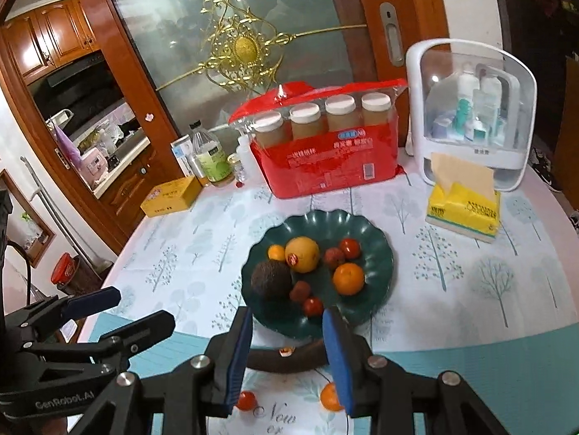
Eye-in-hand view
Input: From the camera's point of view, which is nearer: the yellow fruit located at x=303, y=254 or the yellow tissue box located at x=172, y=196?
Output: yellow fruit
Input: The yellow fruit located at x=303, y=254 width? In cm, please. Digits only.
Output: 5.2
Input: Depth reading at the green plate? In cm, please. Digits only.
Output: 35.9
